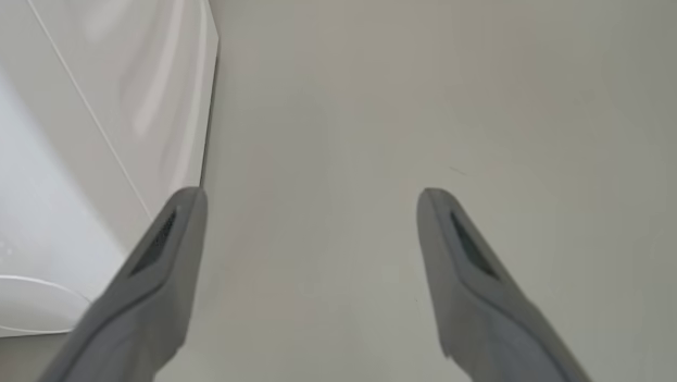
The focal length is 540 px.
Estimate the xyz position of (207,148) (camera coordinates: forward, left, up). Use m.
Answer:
(0.620, 0.156, 0.049)

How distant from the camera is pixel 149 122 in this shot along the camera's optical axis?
430mm

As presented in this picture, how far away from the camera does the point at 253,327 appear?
489mm

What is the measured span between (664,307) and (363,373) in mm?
256

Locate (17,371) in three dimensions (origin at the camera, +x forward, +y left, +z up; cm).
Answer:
(46.5, 28.1, -15.9)

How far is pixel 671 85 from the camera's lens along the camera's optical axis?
62.0cm

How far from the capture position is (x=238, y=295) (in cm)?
50.6

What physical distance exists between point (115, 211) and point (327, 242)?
227 mm

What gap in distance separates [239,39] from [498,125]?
1.222 feet

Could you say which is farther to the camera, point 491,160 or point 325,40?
point 325,40

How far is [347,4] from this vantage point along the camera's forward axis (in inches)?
30.11

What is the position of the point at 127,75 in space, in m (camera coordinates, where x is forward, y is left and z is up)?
(0.385, 0.160, 0.086)

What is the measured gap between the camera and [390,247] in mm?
526

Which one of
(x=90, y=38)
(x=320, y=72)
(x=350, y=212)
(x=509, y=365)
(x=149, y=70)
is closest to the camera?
(x=509, y=365)

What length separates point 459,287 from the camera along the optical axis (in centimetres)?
8.6

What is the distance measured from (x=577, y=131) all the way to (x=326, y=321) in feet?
1.116

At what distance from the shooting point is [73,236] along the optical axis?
1.139ft

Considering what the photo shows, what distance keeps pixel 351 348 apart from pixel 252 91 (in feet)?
1.138

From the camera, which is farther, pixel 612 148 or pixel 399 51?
pixel 399 51

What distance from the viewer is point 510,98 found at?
62.9 centimetres

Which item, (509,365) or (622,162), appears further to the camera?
(622,162)

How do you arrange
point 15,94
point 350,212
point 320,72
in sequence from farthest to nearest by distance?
point 320,72, point 350,212, point 15,94

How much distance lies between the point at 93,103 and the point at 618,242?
46.1 centimetres
